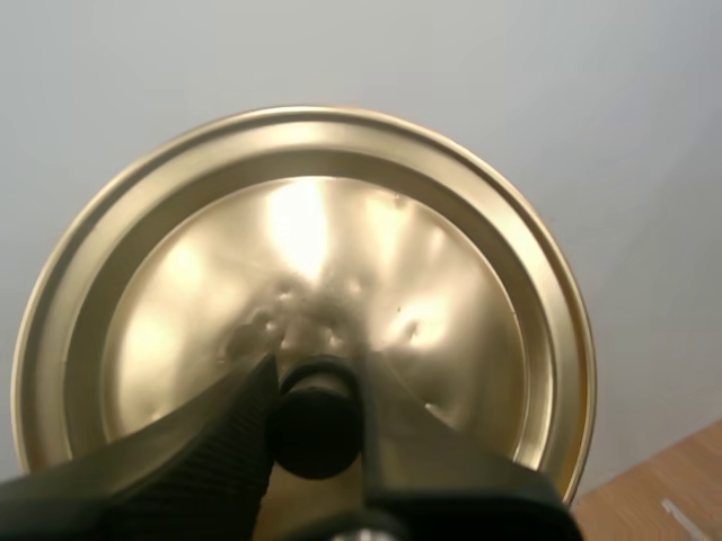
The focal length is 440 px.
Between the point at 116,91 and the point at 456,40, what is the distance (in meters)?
0.262

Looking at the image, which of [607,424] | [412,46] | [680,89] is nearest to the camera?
[412,46]

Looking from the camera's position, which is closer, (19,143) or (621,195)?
(19,143)

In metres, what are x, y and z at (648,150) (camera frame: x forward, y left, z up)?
(0.438, -0.282, 0.120)

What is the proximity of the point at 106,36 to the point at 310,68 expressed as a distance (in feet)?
0.459

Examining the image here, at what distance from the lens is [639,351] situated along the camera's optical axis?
541 millimetres

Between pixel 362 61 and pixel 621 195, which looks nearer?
pixel 362 61

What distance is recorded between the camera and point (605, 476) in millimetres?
619

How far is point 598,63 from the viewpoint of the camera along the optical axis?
0.394 m

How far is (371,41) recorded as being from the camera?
1.111ft

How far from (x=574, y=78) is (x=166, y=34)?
1.113 ft

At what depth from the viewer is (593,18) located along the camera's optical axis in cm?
37.8

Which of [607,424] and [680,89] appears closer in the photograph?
[680,89]

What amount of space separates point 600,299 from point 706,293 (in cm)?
15.9

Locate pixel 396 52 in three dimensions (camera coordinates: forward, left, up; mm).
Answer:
(346, -22, 172)

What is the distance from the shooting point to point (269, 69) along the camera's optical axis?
0.327 metres

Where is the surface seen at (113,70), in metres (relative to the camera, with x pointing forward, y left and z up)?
(0.304, 0.179, 0.140)

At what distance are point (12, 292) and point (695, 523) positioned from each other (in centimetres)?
77.0

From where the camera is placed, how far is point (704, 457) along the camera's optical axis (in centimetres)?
59.9

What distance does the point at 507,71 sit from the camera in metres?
0.374

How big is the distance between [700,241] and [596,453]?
30.8 centimetres

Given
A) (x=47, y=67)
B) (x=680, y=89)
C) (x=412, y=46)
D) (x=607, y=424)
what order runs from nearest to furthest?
1. (x=47, y=67)
2. (x=412, y=46)
3. (x=680, y=89)
4. (x=607, y=424)

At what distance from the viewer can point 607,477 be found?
622mm
